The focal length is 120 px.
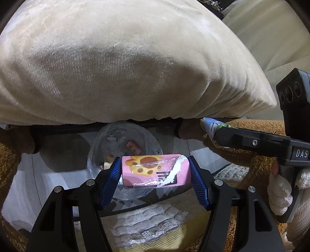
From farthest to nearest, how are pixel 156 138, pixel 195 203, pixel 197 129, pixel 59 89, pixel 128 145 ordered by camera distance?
pixel 156 138 > pixel 128 145 > pixel 197 129 > pixel 195 203 > pixel 59 89

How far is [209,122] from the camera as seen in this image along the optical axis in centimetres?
12.9

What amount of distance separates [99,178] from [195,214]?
11.59 inches

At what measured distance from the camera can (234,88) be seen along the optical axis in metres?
0.174

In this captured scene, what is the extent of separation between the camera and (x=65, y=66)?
0.069 metres

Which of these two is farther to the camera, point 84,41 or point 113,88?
point 113,88

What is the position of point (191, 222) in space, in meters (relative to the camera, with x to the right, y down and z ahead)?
(0.090, 0.236, 0.218)

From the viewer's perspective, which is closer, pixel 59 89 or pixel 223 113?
pixel 59 89

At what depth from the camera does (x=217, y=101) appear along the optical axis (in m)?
0.207

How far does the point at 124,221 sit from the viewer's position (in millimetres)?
265

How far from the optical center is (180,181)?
96 mm

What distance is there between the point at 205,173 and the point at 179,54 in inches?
4.35

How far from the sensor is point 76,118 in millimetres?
146

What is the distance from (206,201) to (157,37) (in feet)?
0.442

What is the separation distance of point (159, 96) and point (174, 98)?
0.080 feet

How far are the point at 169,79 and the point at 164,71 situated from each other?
1.4cm

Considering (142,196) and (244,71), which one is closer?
(244,71)

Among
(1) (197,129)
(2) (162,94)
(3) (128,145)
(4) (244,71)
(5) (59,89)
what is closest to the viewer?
(5) (59,89)

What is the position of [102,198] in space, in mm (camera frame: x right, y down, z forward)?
(-34, 46, 63)

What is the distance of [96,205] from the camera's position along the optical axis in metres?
0.057

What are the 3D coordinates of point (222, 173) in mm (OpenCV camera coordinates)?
(345, 240, 519)

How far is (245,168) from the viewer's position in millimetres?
469

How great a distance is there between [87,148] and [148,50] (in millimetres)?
456
